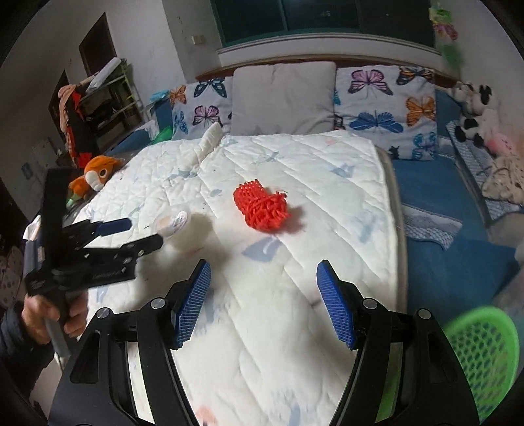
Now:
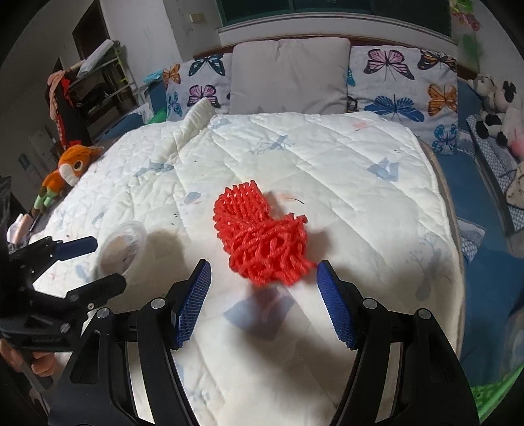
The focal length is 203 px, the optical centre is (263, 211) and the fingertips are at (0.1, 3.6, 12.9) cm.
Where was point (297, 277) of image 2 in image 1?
[281, 220]
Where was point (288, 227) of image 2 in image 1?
[275, 196]
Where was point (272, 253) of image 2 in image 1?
[268, 208]
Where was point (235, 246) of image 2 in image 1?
[248, 207]
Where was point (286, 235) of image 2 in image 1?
[274, 199]
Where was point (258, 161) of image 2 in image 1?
[259, 169]
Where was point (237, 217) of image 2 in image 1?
[248, 196]
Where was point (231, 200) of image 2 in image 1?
[243, 190]
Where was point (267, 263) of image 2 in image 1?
[266, 213]
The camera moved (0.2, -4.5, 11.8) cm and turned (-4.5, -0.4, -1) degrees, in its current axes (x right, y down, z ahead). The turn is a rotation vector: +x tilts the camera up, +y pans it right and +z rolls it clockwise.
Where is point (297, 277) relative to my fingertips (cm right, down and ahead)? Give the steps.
Match in image 1: (281, 220)
Lens distortion: small
Corrected for the turn = (281, 220) rotated by (4.5, 0.4, 1) degrees = (282, 204)
Shift in y = 204 - 277 = -73 px
Pixels from centre = 204 - 211 = -7 px
Depth = (focal length * move down - pixels from centre * move ahead) / shift = (203 * (-4.5) - (-7) * 11.8) / (-73) = (-913.5 - (-82.6)) / (-73) = -830.9 / (-73) = 11.4 cm
Right of the camera: about 2.0 cm
Down from the camera: about 3.9 cm
From the fingertips = (right, down, depth) - fingertips = (2.0, 3.9, 11.4) - (0.1, 3.6, 12.9) = (1.9, 0.3, -1.5) cm
Between the fingers? yes
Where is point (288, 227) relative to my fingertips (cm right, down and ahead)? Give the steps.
Match in image 1: (275, 196)
Lens distortion: small
Corrected for the turn = (275, 196) rotated by (4.5, 0.4, 1) degrees = (277, 180)
Shift in y = 180 - 227 = -47 px
Pixels from centre = 180 - 211 = -31 px
Depth = (focal length * move down - pixels from centre * move ahead) / shift = (203 * (-4.5) - (-31) * 11.8) / (-47) = (-913.5 - (-365.8)) / (-47) = -547.7 / (-47) = 11.7 cm
Right of the camera = (x - centre x) * depth / focal length = (288 - 263) * 11.7 / 203 = 1.4 cm
Down from the camera = (y - centre y) * depth / focal length = (227 - 211) * 11.7 / 203 = 0.9 cm
From the fingertips = (right, down, depth) - fingertips = (1.4, 0.9, 11.7) - (0.1, 3.6, 12.9) = (1.3, -2.7, -1.2) cm
Between the fingers? no
